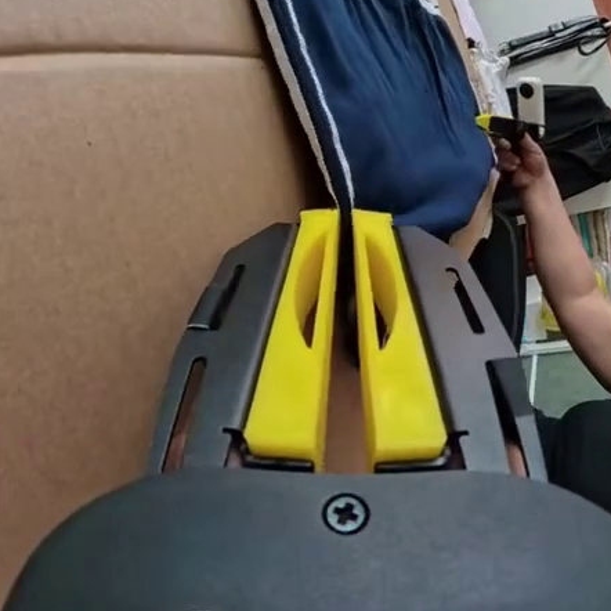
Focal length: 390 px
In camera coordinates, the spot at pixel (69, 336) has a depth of 9.9 cm.
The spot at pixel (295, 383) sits 7.9 cm from the camera.
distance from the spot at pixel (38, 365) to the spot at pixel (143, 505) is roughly 5.9 cm
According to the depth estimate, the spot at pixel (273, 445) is 7.1 cm from the camera.
